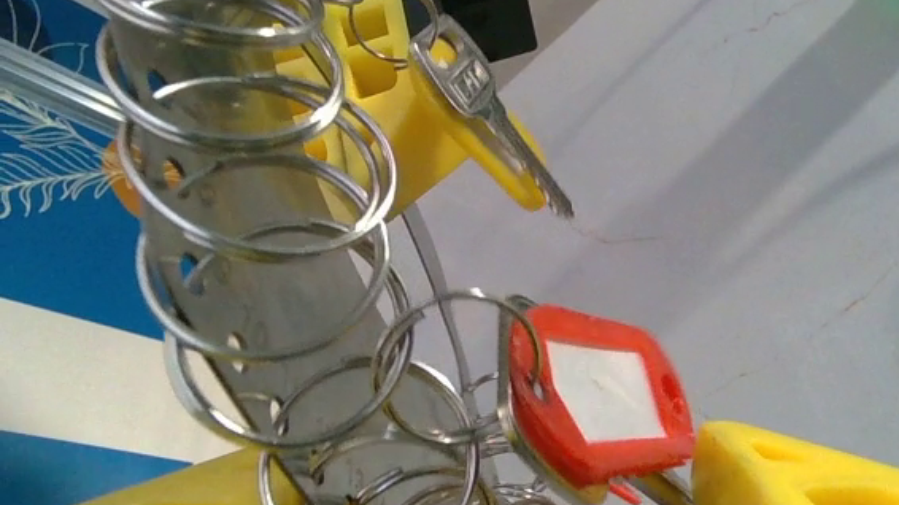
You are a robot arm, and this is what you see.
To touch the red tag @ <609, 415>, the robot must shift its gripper 1.1 centimetres to the right, 1.5 centimetres up and 0.7 centimetres back.
